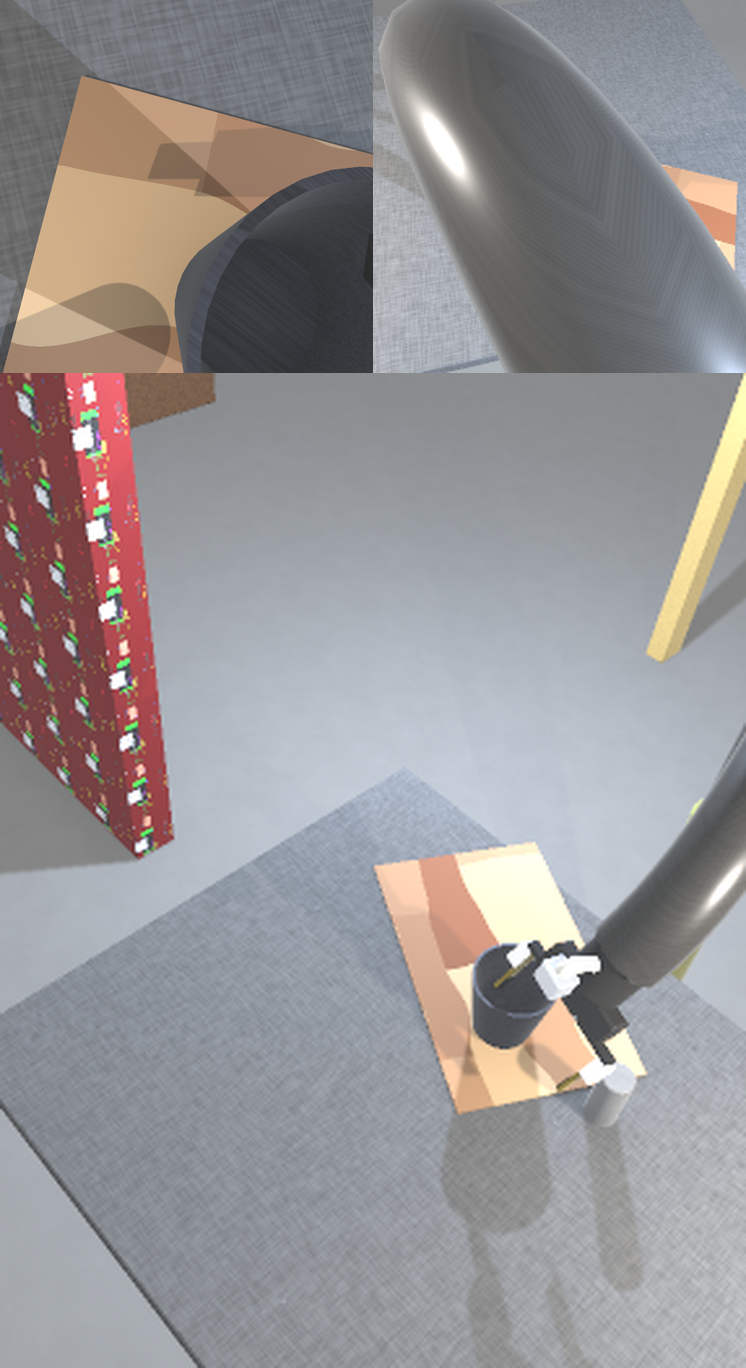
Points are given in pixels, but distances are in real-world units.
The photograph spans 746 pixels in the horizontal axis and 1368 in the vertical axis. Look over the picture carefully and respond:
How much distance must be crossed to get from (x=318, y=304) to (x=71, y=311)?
9.9 centimetres

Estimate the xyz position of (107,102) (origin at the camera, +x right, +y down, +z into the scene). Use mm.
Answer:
(-32, -34, 177)

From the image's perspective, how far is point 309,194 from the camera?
0.11 meters

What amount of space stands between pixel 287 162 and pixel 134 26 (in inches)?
3.47

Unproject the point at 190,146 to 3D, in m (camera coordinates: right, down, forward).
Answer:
(0.001, -0.017, 0.183)

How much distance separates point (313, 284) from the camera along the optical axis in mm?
182

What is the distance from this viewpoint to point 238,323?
0.17 metres

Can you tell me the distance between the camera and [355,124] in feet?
0.67

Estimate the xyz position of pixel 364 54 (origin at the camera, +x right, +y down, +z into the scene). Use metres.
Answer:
(0.083, -0.062, 0.209)

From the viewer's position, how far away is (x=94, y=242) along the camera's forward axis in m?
0.17

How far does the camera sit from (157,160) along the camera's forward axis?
17.9 centimetres

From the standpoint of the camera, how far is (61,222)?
0.17 meters

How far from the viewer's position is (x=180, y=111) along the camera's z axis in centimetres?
18.4

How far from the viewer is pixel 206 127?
0.18 m
